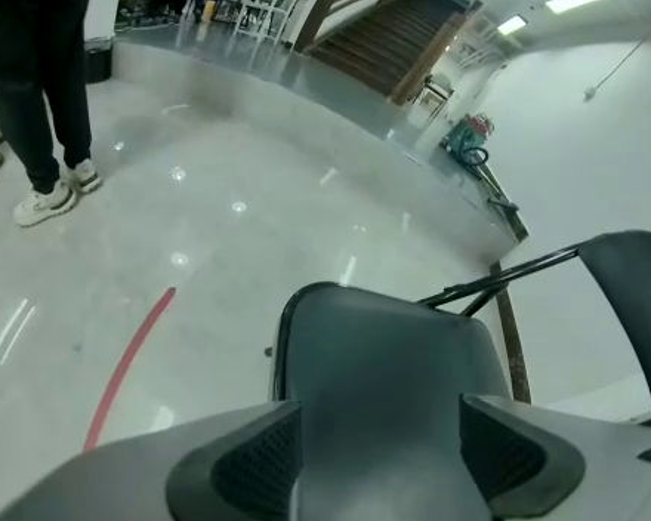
What is the depth value of point x=212, y=324 (millimeters)? No need to be exact. Just the number.
Answer: 593
I'd like the distance from the camera to point x=477, y=224. In millimeters, please. No need to be exact. Just the number.
Answer: 1191
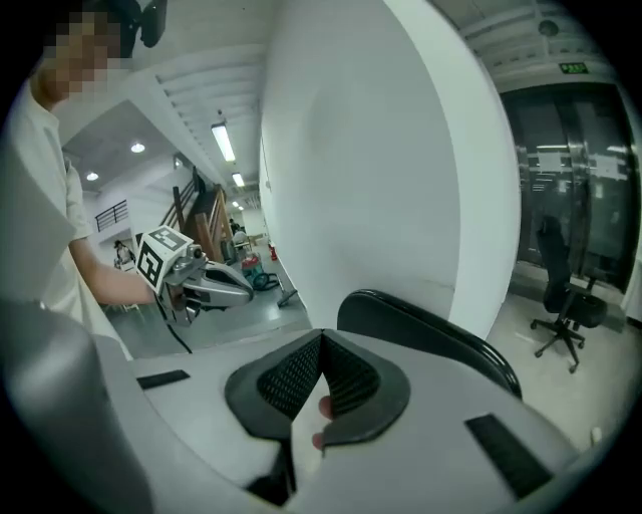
What is the depth value of point x=285, y=244 (millimeters)? No need to be exact. Just the number.
Answer: 1649
I'd like the distance from the camera to point x=432, y=277. In millimeters, please. No need to be exact. Just the number.
Answer: 189
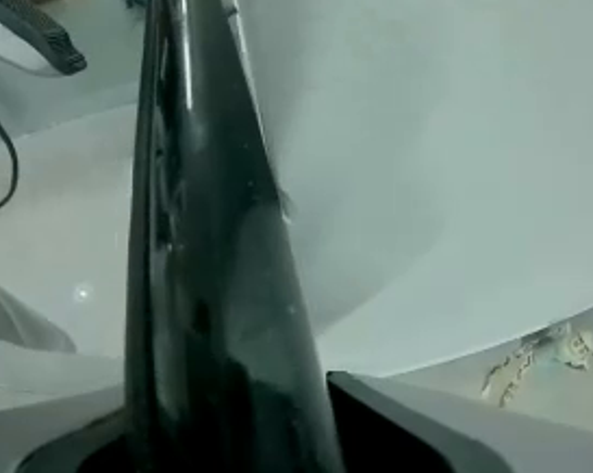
What is the depth value of point x=120, y=298 (millimeters)? No need to be exact. Just the number.
Answer: 1054
I'd like the distance from the camera to point x=444, y=367. In millimeters, please. No need to be exact. Just the number.
Answer: 909
